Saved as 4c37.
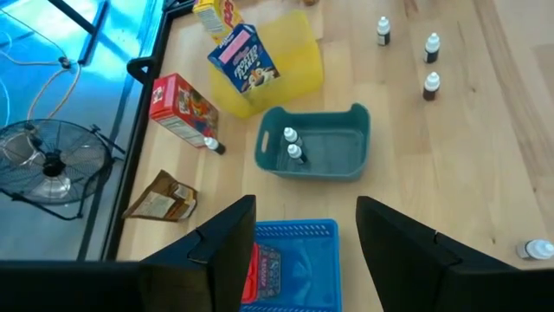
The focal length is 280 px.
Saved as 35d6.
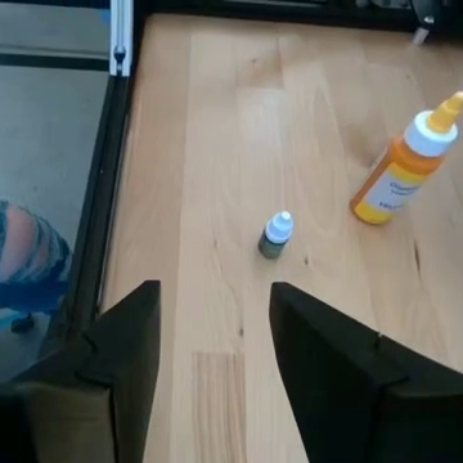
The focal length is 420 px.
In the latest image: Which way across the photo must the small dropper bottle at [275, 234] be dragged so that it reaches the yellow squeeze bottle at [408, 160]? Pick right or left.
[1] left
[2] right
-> [2]
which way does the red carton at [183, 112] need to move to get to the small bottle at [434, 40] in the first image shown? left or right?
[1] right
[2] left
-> [1]
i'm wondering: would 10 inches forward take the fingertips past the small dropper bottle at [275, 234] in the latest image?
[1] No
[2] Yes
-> [2]
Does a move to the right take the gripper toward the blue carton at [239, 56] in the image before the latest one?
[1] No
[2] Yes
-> [1]
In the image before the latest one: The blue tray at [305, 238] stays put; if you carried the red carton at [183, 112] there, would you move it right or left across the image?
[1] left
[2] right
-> [2]
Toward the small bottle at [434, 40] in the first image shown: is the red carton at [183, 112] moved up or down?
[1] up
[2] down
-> [1]
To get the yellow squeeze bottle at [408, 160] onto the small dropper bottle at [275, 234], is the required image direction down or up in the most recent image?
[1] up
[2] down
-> [2]
